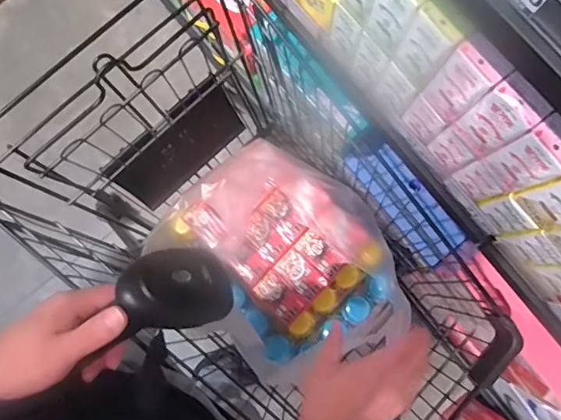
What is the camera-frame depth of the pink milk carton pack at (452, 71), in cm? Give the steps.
Edges: (430, 104), (497, 49)
Physical size across the line of sight ≈ 8.9 cm
Size in pixels = √((497 - 430)² + (104 - 49)²) = 87 px
Focal length ≈ 480 px
Depth = focal length × physical size / size in pixels = 480 × 8.9 / 87 = 49.1 cm
